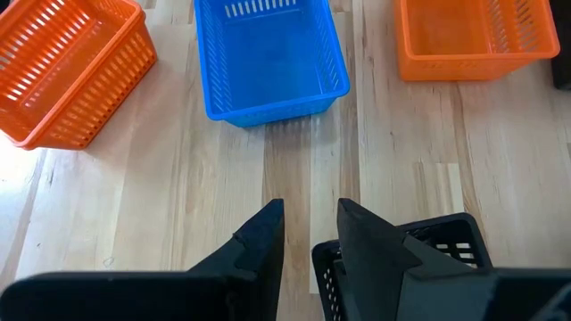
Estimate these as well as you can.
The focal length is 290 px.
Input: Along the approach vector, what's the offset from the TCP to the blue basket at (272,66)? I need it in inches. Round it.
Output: 9 in
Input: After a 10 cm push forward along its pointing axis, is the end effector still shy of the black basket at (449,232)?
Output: no
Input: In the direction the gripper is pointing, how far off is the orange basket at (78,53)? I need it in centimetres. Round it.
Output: 24 cm
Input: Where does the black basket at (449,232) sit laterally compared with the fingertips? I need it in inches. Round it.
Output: right: 4 in
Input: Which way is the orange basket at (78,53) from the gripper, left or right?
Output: left
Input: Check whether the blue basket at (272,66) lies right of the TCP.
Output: no
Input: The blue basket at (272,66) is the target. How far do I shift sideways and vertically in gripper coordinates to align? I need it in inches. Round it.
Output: left: 1 in, up: 2 in
